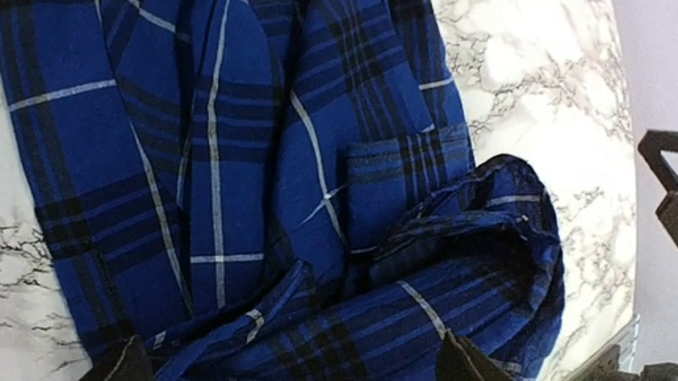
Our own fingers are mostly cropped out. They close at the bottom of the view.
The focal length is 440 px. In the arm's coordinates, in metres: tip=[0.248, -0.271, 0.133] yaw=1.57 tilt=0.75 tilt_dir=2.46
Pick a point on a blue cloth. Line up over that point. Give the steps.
Blue cloth: at (264, 201)
Where the gripper would land: (167, 278)
Gap right in the image ≈ 0.044 m
Gap up in the image ≈ 0.036 m
Image right, in the arm's axes = (cos(yaw), sin(yaw)) = (cos(1.57), sin(1.57)) = (0.001, 1.000)
Image up, in the arm's axes = (-sin(yaw), cos(yaw)) = (-1.000, 0.001)
Move = gap right * image right + gap up * image up = 0.044 * (0.001, 1.000) + 0.036 * (-1.000, 0.001) = (-0.036, 0.044) m
Goal = tip + move = (0.248, -0.271) + (-0.036, 0.044) = (0.212, -0.227) m
Distance to move = sqrt((-0.036)^2 + 0.044^2) = 0.057 m
Lined up before the move (within 0.02 m)? 0.057 >= 0.02, so no
